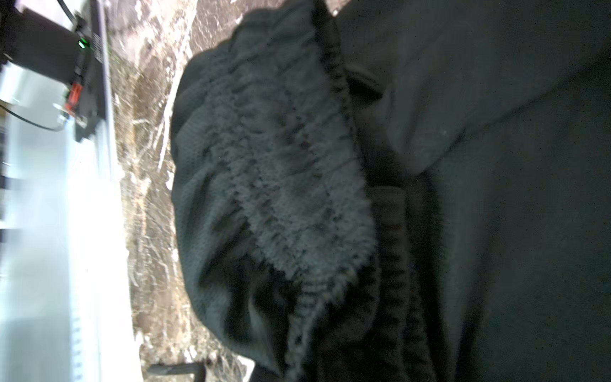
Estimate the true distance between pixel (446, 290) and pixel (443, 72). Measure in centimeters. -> ~7.0 cm
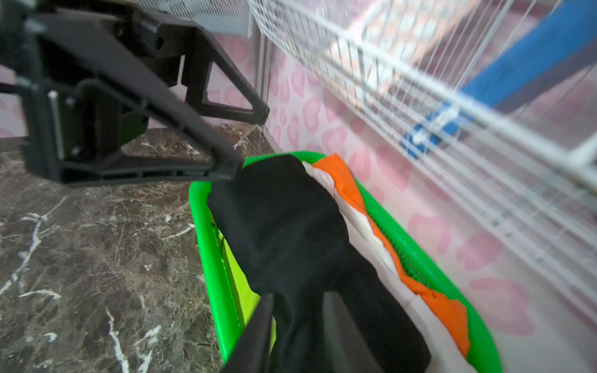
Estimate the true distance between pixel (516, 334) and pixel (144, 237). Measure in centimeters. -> ~49.1 cm
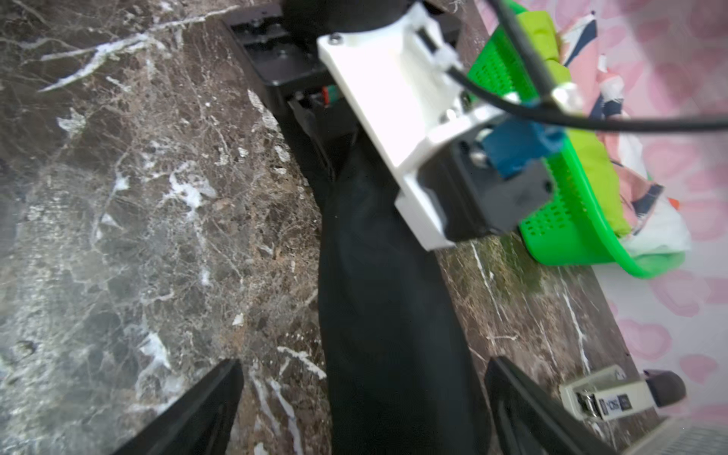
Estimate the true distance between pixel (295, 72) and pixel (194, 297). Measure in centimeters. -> ~13.4 cm
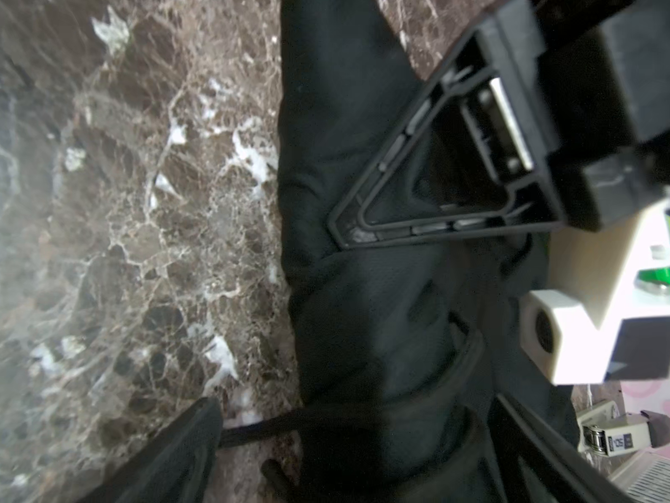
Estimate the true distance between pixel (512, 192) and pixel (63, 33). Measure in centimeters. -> ~18.2 cm
